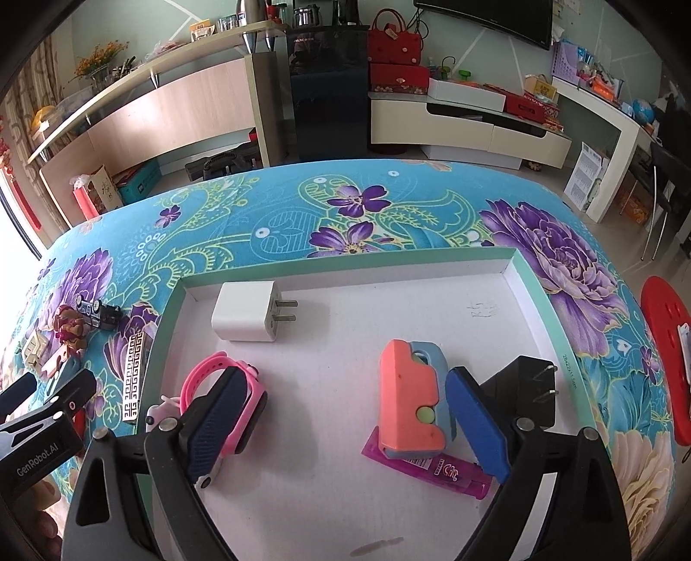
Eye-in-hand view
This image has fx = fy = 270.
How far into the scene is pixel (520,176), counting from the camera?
roughly 119.1 centimeters
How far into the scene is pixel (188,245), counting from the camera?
roughly 24.8 centimeters
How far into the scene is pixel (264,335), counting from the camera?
roughly 17.2 centimeters
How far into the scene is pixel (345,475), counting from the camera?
roughly 12.7 centimeters
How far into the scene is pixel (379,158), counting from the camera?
roughly 119.1 centimeters
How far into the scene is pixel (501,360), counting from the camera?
roughly 16.4 centimeters
